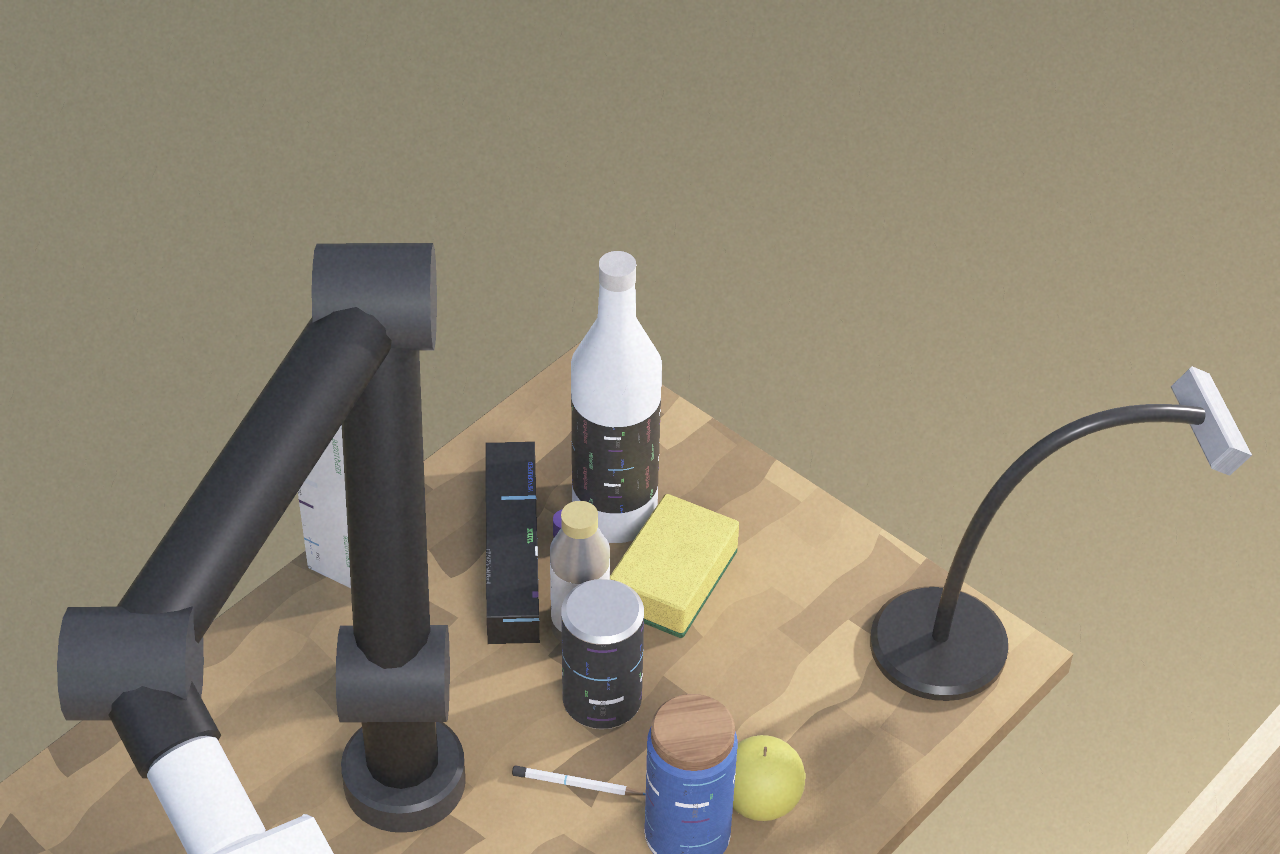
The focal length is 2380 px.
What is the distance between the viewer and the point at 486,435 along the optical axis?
218.4 centimetres

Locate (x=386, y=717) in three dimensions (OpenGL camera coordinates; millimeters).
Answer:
(-191, -219, -1795)

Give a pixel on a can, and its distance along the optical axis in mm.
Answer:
(602, 653), 1882 mm

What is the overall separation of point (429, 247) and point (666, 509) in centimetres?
49.5

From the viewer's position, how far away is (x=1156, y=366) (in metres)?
3.26

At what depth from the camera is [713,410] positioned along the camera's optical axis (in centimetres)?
318.9

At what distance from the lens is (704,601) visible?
204.8 cm

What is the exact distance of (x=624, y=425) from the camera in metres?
1.99

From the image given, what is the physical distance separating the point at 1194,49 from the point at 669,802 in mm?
2284

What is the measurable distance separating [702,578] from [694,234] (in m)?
1.46

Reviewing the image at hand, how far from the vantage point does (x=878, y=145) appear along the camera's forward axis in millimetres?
3567

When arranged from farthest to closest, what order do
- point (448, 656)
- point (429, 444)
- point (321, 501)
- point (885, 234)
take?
point (885, 234), point (429, 444), point (321, 501), point (448, 656)

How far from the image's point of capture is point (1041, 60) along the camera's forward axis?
3711 mm

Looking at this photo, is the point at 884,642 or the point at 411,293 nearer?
the point at 411,293

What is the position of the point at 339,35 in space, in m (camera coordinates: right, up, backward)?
(-0.470, 0.613, -3.727)

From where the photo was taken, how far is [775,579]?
2073 millimetres

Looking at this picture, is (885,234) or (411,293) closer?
(411,293)

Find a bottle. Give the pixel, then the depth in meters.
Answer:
[616, 408], 1.972 meters

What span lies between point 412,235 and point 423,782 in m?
1.64
